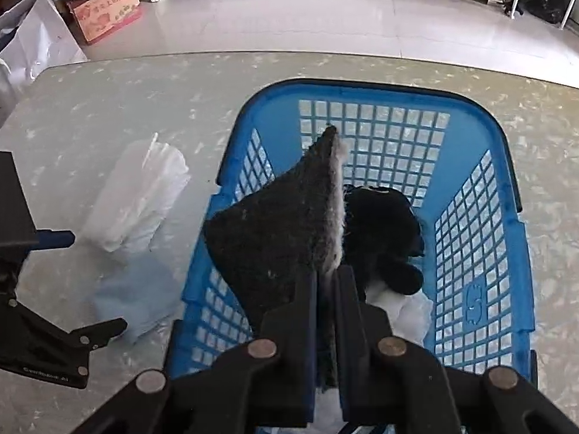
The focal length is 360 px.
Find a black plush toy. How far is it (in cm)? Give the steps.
Position in the image: (383, 231)
Endpoints: (382, 281), (384, 188)
Size in pixels = √((384 - 382)² + (281 - 188)²) = 93 px
Physical size ≈ 7.0 cm
Depth = focal length · physical size / size in pixels = 360 · 7.0 / 93 = 27.1 cm
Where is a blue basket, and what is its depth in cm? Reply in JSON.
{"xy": [432, 146], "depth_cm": 26.7}
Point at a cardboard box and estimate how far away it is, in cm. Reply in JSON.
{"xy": [107, 11], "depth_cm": 124.5}
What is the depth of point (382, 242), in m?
0.258
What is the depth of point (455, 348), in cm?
22.1
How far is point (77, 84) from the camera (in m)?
0.477
